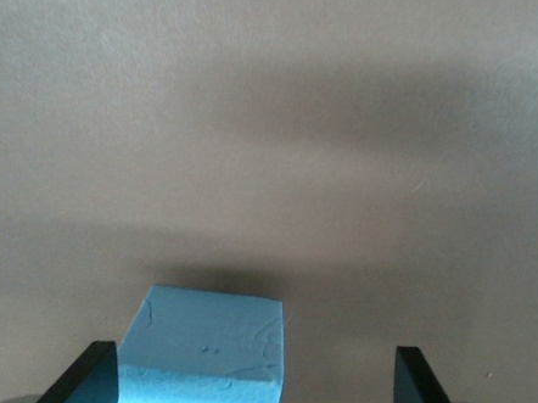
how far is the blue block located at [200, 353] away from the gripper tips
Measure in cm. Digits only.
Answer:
2.1
